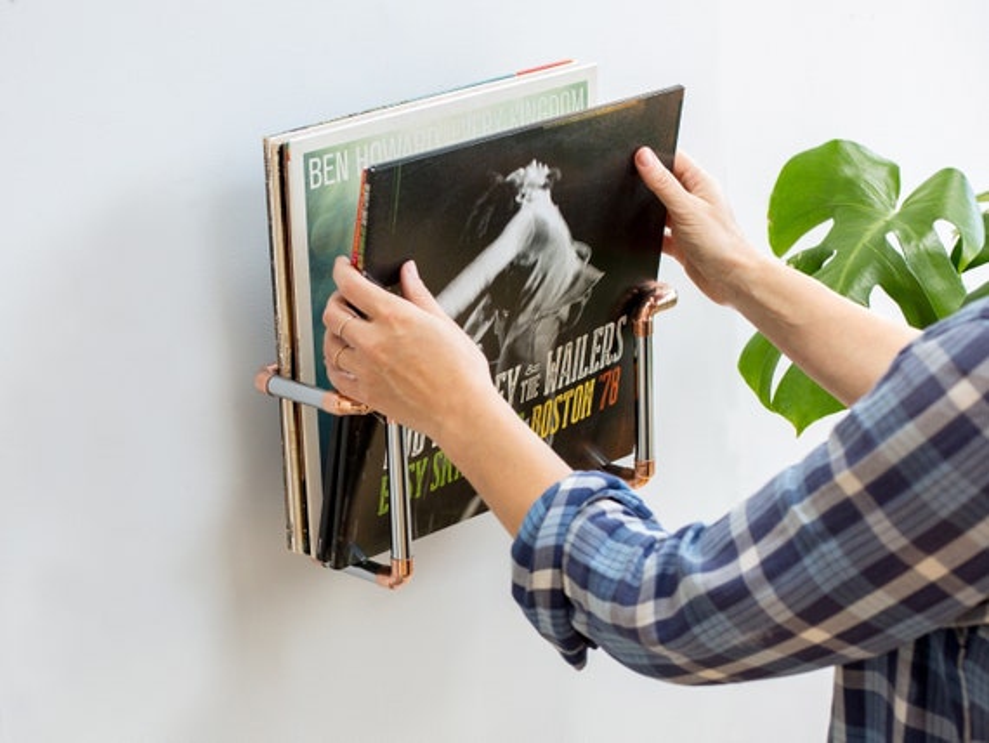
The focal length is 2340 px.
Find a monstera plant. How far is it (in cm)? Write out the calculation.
Location: (864, 252)
Opposite edges: (753, 391), (944, 169)
Size in pixels = sqrt((944 - 753)**2 + (391 - 169)**2) = 293 px
Physical size ~ 25.0 cm
Distance = focal length * physical size / size in pixels = 2340 * 25.0 / 293 = 199.7 cm
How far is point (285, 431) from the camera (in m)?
1.678
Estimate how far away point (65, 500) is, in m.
1.589
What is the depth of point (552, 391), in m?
1.778
